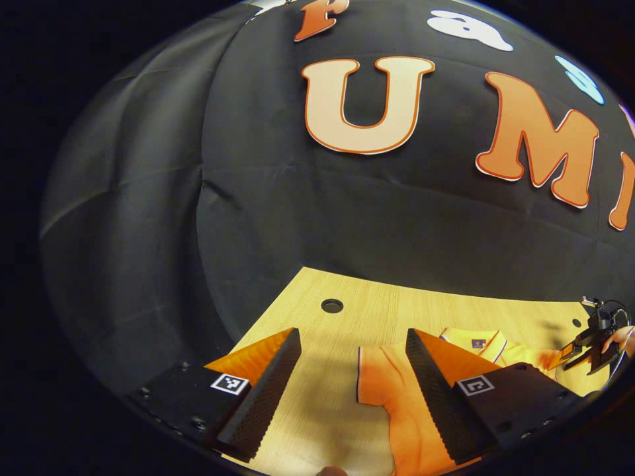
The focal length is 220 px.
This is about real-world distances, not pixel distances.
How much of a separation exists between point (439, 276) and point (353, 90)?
1.960ft

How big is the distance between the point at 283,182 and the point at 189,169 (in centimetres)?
28.6

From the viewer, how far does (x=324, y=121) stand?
43.6 cm

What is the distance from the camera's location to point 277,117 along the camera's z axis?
0.466 m

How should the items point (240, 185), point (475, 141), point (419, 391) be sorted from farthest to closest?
point (240, 185) → point (475, 141) → point (419, 391)

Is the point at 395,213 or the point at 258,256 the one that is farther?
the point at 258,256

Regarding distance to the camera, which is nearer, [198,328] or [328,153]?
[328,153]

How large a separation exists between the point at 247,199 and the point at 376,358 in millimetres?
544

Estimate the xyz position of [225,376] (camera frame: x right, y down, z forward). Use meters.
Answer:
(-0.049, 0.075, 0.075)

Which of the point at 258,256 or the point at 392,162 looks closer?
the point at 392,162

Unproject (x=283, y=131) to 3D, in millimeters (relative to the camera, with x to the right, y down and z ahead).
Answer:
(-100, -310, 482)

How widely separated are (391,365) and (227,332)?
669 millimetres

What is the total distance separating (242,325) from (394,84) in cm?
97.4

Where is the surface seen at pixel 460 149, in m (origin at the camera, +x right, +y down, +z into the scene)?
(0.291, -0.222, 0.336)

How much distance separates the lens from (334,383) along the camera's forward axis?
0.296m

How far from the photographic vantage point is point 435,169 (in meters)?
0.387

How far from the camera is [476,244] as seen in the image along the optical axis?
0.428 m

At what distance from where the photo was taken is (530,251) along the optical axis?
0.343 meters

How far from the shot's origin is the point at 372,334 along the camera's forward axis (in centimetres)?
41.4

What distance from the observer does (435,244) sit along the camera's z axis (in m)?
0.475

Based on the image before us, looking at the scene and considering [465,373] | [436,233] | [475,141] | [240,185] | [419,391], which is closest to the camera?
[465,373]

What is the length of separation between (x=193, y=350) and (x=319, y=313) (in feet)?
1.796

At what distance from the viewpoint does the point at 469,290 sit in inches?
19.62
